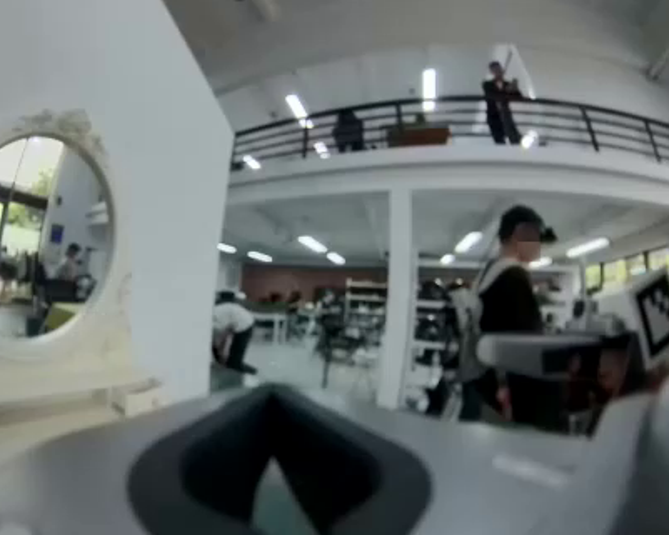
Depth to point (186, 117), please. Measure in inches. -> 33.9
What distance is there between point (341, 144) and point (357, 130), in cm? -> 30.2
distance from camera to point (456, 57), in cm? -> 369.4
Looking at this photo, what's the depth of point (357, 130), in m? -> 3.295
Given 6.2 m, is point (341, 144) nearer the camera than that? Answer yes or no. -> Yes.
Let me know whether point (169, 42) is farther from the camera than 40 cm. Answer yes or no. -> Yes.
